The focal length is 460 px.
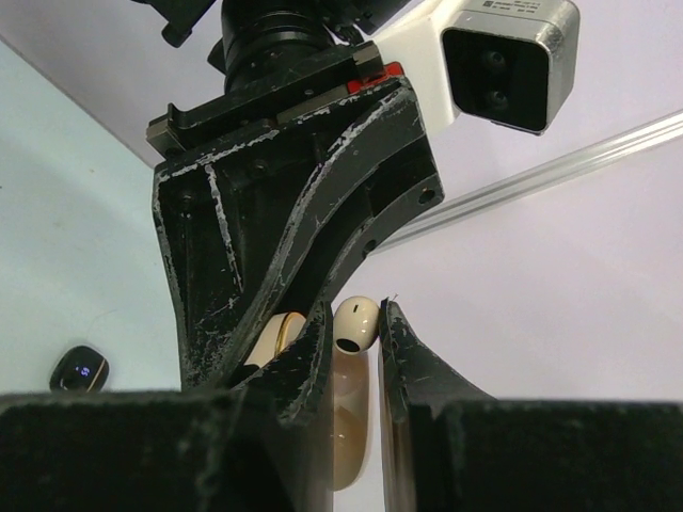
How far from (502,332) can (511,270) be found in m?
0.111

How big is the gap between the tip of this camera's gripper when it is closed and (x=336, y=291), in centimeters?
3.1

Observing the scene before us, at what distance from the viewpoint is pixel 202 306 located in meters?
0.151

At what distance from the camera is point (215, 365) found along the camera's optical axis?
0.140 m

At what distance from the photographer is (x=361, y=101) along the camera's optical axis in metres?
0.152

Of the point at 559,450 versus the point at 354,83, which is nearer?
the point at 559,450

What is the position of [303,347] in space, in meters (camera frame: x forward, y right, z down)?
(0.102, -0.008, 0.020)

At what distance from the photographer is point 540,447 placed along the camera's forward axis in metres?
0.032

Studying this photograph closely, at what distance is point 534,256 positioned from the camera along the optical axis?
0.745 meters

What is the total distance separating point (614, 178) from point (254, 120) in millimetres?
772

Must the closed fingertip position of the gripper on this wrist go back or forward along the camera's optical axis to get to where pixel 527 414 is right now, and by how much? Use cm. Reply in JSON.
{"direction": "back", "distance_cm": 11.6}

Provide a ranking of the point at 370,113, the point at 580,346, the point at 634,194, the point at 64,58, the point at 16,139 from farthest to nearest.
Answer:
the point at 634,194
the point at 580,346
the point at 64,58
the point at 16,139
the point at 370,113

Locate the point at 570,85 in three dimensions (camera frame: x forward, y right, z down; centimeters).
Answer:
(16.3, 8.3, -6.2)

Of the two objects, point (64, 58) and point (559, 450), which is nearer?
point (559, 450)

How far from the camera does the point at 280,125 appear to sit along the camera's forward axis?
0.516ft

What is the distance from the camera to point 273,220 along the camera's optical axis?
0.158 m

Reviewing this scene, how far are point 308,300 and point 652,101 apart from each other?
788mm

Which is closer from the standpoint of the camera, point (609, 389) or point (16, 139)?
point (16, 139)

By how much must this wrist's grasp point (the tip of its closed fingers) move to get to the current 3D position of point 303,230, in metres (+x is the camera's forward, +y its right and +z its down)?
(0.002, -0.018, -0.026)

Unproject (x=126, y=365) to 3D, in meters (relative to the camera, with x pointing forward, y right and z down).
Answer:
(0.496, -0.229, 0.117)

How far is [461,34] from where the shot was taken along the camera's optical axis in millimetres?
157

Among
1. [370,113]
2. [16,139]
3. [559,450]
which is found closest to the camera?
[559,450]

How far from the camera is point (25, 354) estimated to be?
40.5 centimetres

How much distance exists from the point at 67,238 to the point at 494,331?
1.926 feet

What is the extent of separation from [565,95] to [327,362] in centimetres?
13.6

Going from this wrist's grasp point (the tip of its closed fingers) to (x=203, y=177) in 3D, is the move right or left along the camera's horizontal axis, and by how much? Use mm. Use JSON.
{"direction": "left", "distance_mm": 54}

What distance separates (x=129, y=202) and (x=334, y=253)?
497 mm
